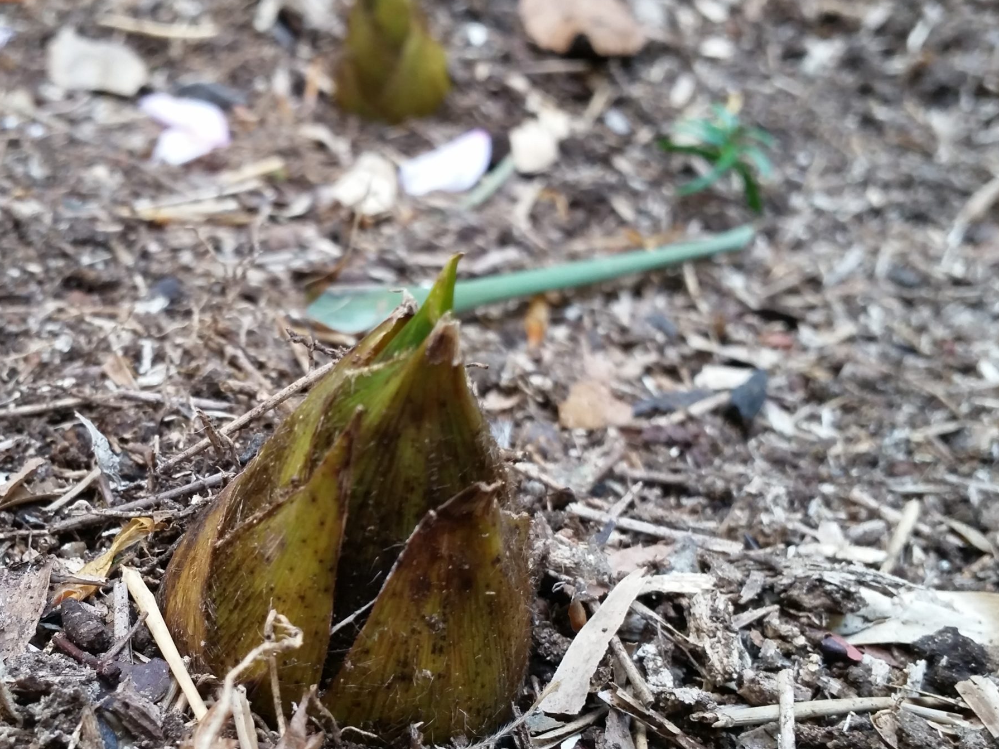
The actual length of the green grass blade near x=517, y=285 is close to 0.084 metres.
The estimated width of the fallen white petal near x=186, y=127 is 0.015 metres.
The fallen white petal near x=186, y=127 is at a depth of 0.345 metres.
The true width of the small green seedling near x=724, y=150 is 0.023 metres.
